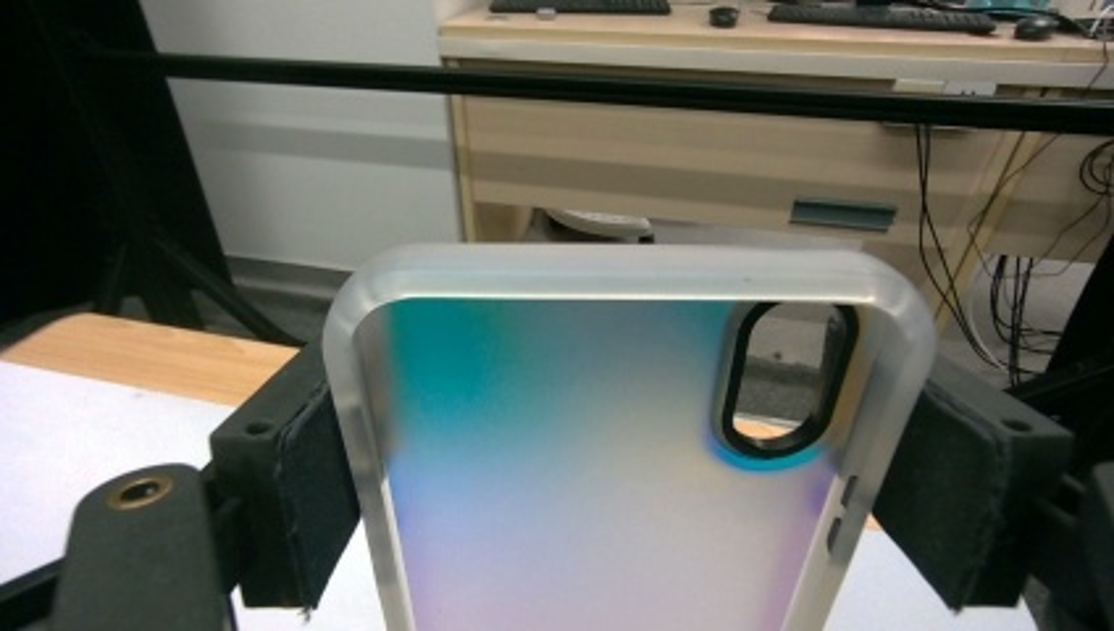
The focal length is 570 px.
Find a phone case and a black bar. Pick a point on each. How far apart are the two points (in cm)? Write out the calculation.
Phone case: at (579, 506), depth ≈ 8.0 cm
Black bar: at (1033, 114), depth ≈ 79.8 cm
Gap across the image ≈ 73.8 cm
Depth gap = 79.8 - 8.0 = 71.8 cm
Total distance = √(gap across the image² + depth gap²) = √(73.8² + 71.8²) = 103.0 cm
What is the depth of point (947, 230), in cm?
123.5
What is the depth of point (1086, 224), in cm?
115.6
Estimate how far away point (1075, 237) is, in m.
1.175
